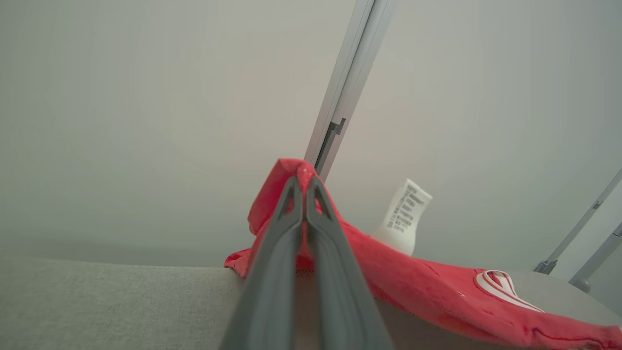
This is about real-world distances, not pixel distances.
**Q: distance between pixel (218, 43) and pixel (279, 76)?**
10.6 cm

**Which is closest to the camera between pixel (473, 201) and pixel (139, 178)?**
pixel (139, 178)

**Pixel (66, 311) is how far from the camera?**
15.8 cm

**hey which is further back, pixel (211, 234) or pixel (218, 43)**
pixel (211, 234)

